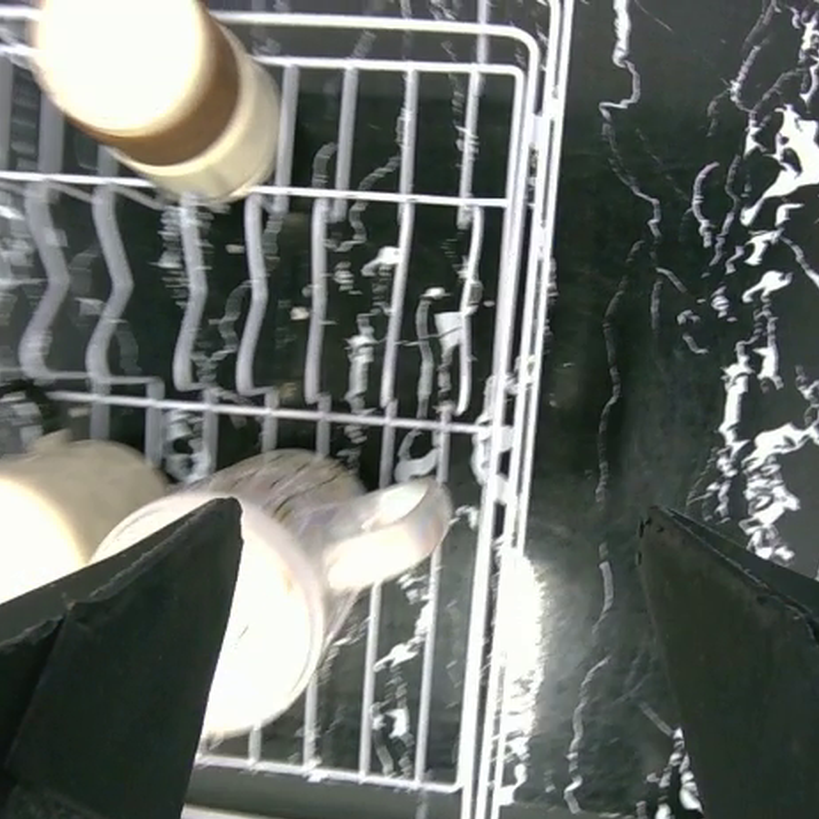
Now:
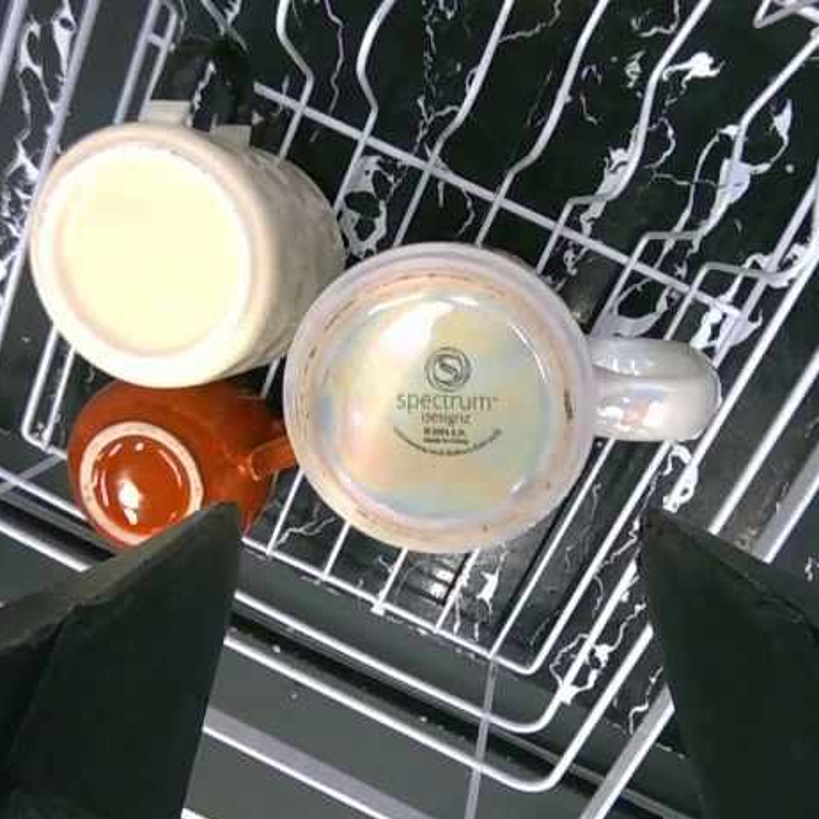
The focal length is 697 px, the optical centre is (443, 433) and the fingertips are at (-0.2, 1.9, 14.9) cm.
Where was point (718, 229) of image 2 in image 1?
[455, 367]
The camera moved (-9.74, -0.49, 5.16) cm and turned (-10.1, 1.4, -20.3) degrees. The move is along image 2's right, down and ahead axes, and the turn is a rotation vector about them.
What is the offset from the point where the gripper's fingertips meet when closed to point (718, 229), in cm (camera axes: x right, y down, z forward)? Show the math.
Match in image 1: (455, 367)
Lens distortion: small
Without the rotation = (455, 367) rotated by (10.1, -1.4, 20.3) degrees = (483, 248)
Shift in x = 483 - 718 = -235 px
Pixels from centre = 483 - 443 = 40 px
Depth = (focal length × move right - pixels from centre × move ahead) / shift = (697 × (-9.74) - 40 × 5.16) / (-235) = (-6788.78 - 206.4) / (-235) = -6995.18 / (-235) = 29.8 cm
Right of the camera ≈ 11.9 cm
Down from the camera ≈ -8.8 cm
From the fingertips = (right, down, depth) - fingertips = (11.9, -8.8, 29.8) - (-0.2, 1.9, 14.9) = (12.1, -10.7, 14.9) cm
Between the fingers? no
